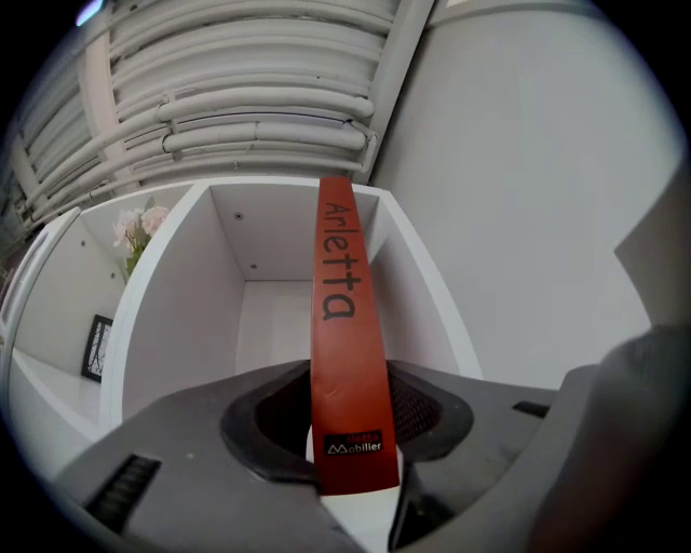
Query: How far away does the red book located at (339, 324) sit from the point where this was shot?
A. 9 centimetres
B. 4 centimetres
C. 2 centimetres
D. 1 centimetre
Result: A. 9 centimetres
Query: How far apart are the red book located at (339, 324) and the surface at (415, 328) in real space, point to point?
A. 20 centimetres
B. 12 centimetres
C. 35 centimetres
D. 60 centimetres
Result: B. 12 centimetres
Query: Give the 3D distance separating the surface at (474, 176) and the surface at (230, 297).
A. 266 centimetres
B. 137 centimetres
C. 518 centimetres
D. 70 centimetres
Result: D. 70 centimetres
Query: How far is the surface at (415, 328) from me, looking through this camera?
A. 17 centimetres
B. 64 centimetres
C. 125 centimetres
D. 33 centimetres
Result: A. 17 centimetres
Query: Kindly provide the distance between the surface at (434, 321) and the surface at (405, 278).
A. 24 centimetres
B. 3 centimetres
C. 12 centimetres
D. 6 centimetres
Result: D. 6 centimetres
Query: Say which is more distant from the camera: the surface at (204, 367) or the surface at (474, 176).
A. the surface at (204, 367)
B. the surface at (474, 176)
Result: B. the surface at (474, 176)
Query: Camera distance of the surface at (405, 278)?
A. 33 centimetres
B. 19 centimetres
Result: B. 19 centimetres
